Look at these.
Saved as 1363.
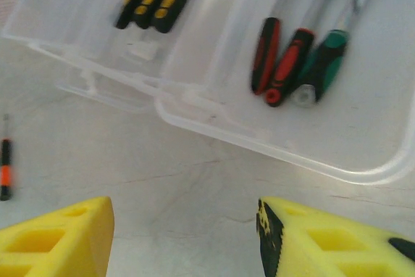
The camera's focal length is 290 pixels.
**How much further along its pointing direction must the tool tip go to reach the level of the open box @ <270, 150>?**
Approximately 116 millimetres.

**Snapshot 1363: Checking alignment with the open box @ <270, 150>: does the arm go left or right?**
Right, judging by the image.

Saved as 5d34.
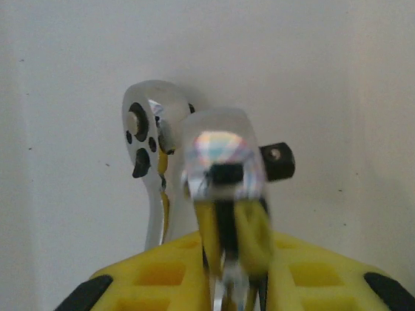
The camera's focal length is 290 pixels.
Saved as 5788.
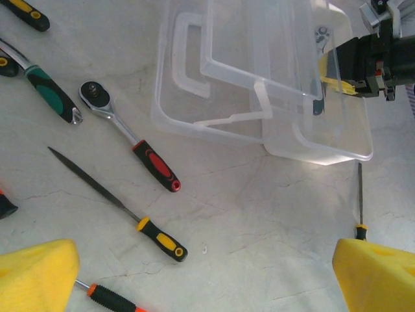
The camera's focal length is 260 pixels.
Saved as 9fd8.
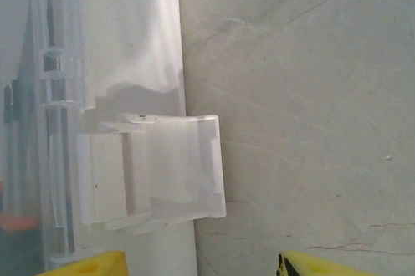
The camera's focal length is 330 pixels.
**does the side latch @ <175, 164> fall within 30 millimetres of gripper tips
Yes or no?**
no

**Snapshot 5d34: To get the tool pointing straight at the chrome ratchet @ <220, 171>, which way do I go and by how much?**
Adjust 4 millimetres to the left and 39 millimetres up.

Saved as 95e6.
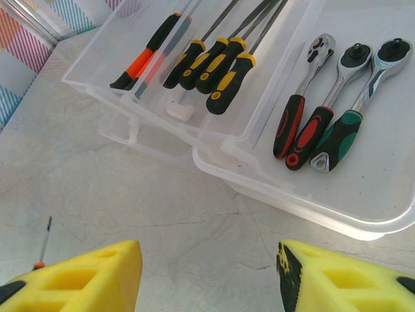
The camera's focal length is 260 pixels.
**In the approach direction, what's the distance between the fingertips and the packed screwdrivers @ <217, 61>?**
173 millimetres or so.

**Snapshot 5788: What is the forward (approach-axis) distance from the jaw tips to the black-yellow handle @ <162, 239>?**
Around 126 millimetres forward.

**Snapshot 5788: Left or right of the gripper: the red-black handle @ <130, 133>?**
Hmm, left.

